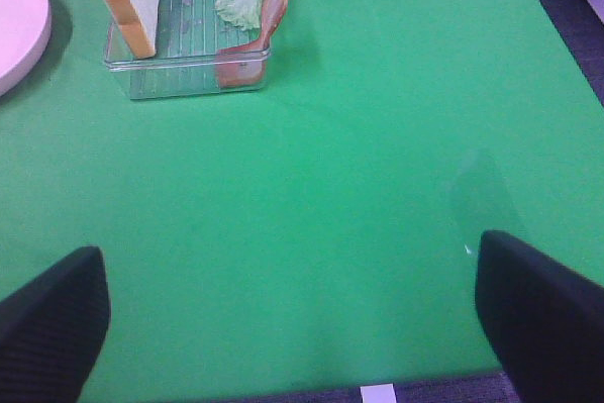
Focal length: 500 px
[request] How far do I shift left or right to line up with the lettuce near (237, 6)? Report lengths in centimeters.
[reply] left 3.7 cm
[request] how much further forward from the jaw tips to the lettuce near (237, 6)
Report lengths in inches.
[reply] around 16.2 in
